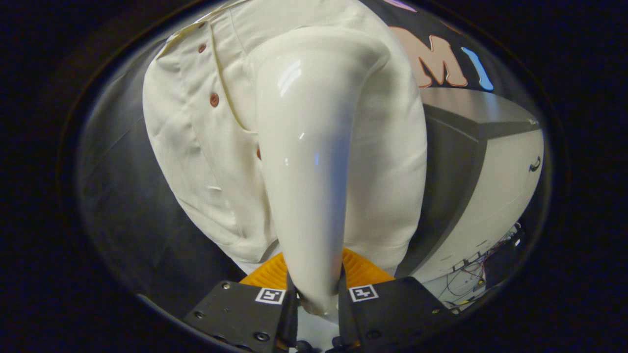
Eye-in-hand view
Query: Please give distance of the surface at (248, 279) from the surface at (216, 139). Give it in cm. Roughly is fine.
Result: About 14 cm.
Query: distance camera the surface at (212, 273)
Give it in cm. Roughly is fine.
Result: About 34 cm.
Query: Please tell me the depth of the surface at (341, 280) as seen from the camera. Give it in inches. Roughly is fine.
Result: About 3 in.
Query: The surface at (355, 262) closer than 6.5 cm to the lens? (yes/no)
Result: No.
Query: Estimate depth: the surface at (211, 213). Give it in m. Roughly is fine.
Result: About 0.20 m.
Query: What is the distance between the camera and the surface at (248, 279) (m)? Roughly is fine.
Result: About 0.08 m.
